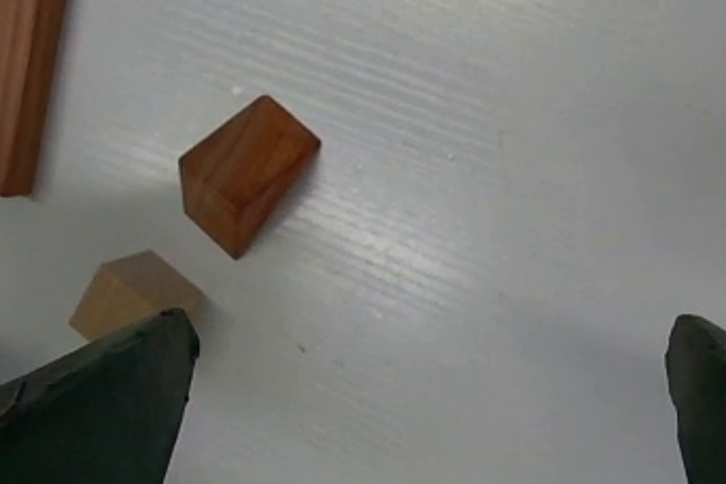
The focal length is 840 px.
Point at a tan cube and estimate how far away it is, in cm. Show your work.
Position in the image: (134, 285)
Edge pixels: (79, 303), (187, 280)
Span in the image = sqrt((187 - 79)^2 + (303 - 280)^2) = 110 px
Physical span ≈ 4.0 cm
Depth = focal length * physical span / span in the image = 840 * 4.0 / 110 = 30.5 cm
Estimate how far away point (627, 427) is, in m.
0.289
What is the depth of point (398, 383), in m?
0.312
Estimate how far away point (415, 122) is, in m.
0.295
